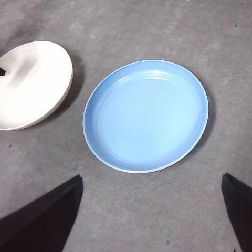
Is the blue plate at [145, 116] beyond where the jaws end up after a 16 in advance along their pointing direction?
Nope.
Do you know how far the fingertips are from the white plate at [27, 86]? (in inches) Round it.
16 in.
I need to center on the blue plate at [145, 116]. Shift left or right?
Left.
